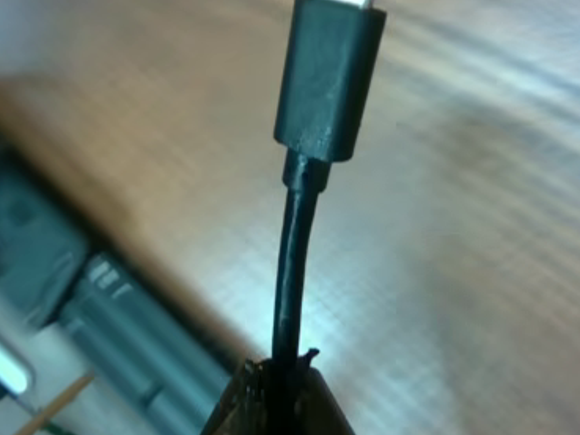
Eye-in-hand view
- 3D distance between the spot at pixel (436, 303) and the spot at pixel (74, 267): 7 inches
- range the spot at pixel (195, 217) to the spot at pixel (335, 14): 8 inches
- depth of the spot at pixel (233, 175): 10 inches
- nearer item, the spot at pixel (335, 14) vs the spot at pixel (436, 303): The spot at pixel (335, 14)
